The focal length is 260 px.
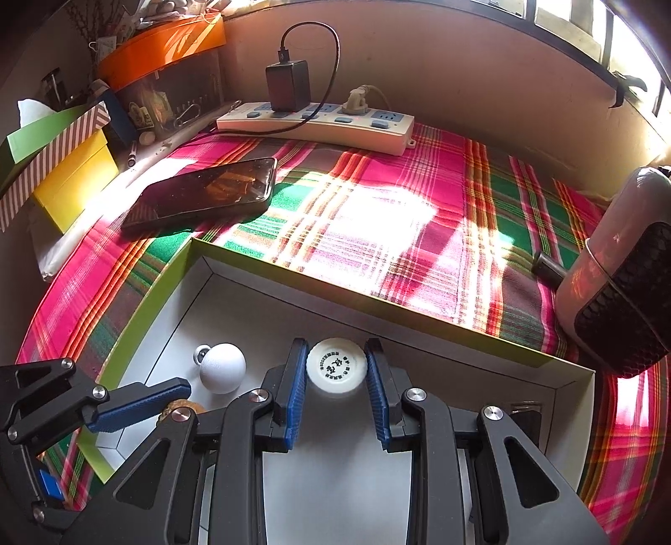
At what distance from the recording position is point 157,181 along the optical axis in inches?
8.80

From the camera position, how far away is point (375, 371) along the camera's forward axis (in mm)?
94

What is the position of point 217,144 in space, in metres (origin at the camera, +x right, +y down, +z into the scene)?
(-0.154, -0.183, 0.283)

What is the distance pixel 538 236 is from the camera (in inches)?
7.04

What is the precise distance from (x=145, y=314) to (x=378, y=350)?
0.122 m

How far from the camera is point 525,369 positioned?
3.90 inches

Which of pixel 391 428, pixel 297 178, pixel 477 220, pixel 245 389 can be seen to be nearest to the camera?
pixel 391 428

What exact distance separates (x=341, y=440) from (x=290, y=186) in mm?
194

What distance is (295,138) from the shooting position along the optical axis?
0.265 meters

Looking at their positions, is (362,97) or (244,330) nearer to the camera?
(244,330)

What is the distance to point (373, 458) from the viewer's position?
0.099 metres

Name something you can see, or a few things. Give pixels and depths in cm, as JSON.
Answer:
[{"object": "black charger", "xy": [288, 85], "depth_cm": 23.3}, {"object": "white power strip", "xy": [319, 125], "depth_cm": 24.3}, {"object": "black smartphone", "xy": [205, 194], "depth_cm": 19.7}]

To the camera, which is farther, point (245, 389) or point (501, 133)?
point (501, 133)

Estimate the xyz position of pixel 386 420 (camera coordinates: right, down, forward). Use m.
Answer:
(0.016, 0.043, 0.071)

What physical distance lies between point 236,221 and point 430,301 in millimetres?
152

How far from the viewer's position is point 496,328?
13.2 cm

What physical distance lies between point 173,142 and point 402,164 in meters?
0.363

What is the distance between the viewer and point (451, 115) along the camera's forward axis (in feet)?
0.982
